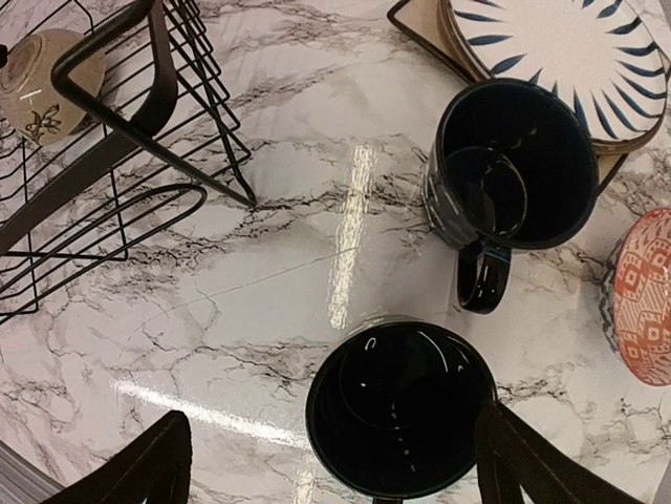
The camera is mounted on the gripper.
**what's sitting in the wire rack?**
a beige cup or bowl

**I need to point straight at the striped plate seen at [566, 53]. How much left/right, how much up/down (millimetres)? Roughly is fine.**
Right 185 millimetres, up 132 millimetres.

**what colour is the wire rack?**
The wire rack is black.

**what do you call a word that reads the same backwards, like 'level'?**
It's called a palindrome.

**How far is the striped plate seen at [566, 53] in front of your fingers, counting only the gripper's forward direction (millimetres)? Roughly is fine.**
190 millimetres.

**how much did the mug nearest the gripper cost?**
I can't tell what the mug cost from a photo.

